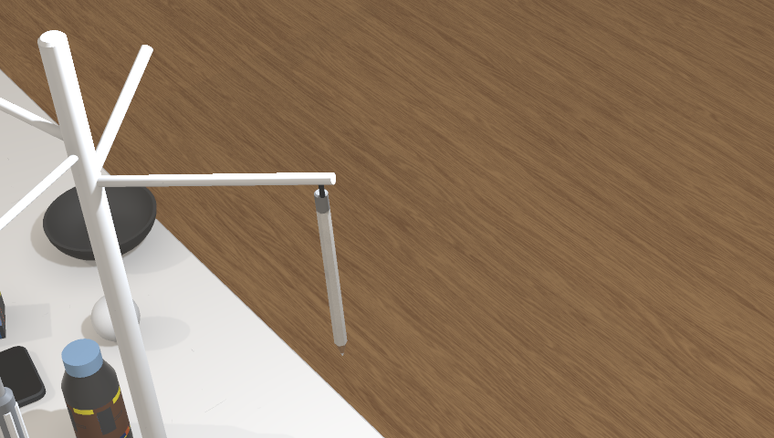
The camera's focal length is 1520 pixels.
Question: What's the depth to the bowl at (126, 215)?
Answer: Around 1.47 metres.

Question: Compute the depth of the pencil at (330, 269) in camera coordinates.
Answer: It's about 0.89 metres away.

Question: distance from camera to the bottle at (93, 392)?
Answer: Close to 1.19 metres.

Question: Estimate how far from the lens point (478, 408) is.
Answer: Roughly 2.20 metres.

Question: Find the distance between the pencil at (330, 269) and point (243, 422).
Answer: Best guess: 0.40 metres.

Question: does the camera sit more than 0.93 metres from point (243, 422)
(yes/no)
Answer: Yes

